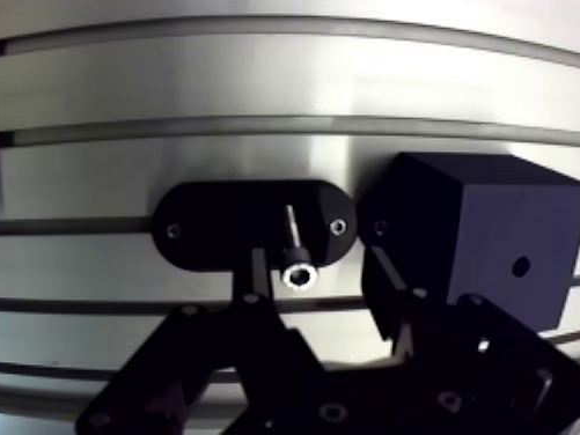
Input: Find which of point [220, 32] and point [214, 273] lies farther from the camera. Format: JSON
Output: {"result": "point [214, 273]"}
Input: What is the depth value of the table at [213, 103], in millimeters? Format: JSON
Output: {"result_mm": 207}
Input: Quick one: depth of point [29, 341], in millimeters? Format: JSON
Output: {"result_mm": 233}
